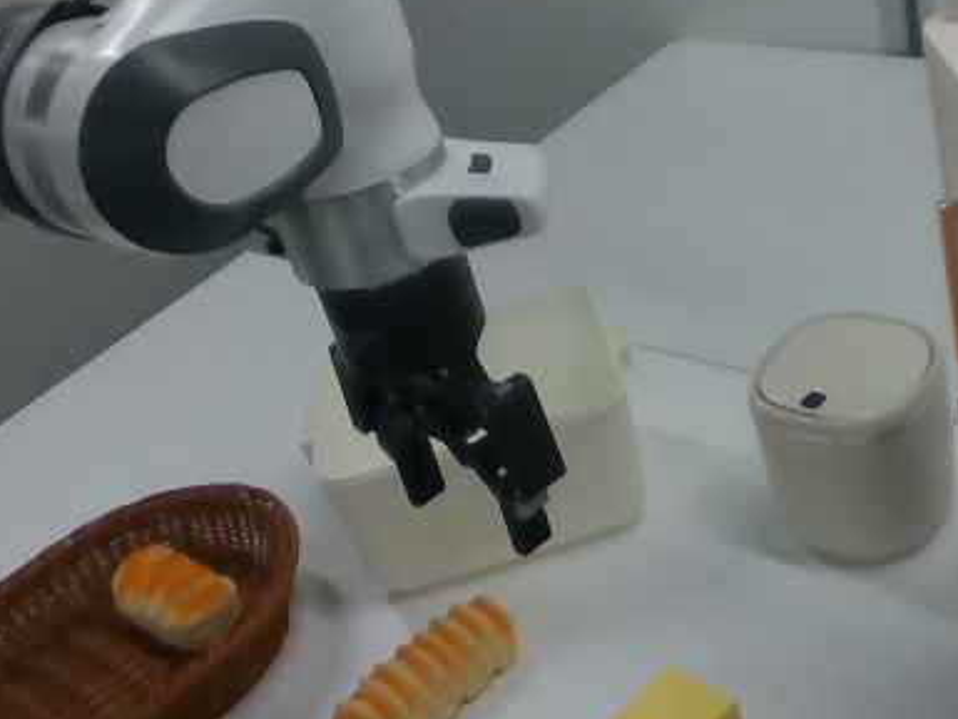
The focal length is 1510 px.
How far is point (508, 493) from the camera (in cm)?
75.4
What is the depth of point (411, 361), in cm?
72.9
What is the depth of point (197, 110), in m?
0.594
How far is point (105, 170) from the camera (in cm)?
59.1
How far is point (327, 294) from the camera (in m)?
0.733
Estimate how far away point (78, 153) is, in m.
0.593
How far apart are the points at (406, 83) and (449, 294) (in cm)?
10.5
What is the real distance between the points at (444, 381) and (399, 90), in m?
0.147
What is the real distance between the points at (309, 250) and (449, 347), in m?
0.083
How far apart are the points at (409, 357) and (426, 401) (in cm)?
3.7
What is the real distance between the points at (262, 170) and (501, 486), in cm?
21.5
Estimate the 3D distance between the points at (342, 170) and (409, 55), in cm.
6.2
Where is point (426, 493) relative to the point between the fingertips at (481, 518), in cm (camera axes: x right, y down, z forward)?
-3.3, -1.0, 2.7
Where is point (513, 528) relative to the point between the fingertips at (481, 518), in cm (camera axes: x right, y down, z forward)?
2.1, -0.1, -4.9
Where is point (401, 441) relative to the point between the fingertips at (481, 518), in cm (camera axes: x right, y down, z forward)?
-4.5, -4.1, 0.9
